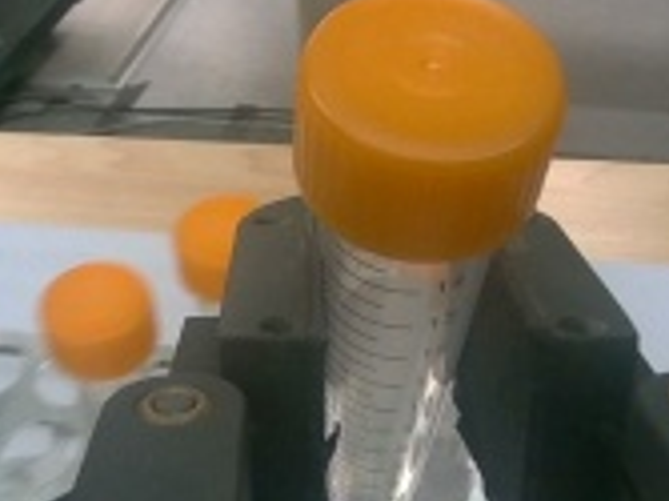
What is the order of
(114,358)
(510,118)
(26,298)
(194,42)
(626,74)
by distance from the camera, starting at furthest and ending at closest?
1. (194,42)
2. (626,74)
3. (26,298)
4. (114,358)
5. (510,118)

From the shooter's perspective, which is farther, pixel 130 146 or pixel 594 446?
pixel 130 146

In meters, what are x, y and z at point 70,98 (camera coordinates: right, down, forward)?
(-0.543, -0.312, 1.794)

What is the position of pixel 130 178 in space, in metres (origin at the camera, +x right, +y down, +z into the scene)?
(-0.104, -0.036, 0.445)

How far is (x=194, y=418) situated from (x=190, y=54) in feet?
6.375

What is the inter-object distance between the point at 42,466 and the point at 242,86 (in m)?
1.671

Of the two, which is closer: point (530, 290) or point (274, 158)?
point (530, 290)

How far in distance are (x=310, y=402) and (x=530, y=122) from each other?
31mm

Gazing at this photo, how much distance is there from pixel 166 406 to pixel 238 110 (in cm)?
170.3

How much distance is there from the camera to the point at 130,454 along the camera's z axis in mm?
65

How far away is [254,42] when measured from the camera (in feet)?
6.470

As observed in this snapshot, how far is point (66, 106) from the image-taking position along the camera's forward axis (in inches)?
69.91

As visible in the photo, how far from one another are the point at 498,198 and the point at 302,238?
3.0cm

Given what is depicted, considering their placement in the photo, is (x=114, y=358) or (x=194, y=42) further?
(x=194, y=42)

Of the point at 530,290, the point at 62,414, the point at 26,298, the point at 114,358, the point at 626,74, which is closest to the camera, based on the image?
the point at 530,290

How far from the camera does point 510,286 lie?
80 mm

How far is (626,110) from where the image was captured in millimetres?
1708

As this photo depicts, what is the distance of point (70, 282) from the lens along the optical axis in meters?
0.161

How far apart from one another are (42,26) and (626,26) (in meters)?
1.280

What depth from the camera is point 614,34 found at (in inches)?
76.72

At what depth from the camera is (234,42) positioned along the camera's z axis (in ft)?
6.480

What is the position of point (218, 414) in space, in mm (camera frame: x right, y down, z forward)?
(-9, 13, 70)

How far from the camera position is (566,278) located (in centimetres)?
8.1
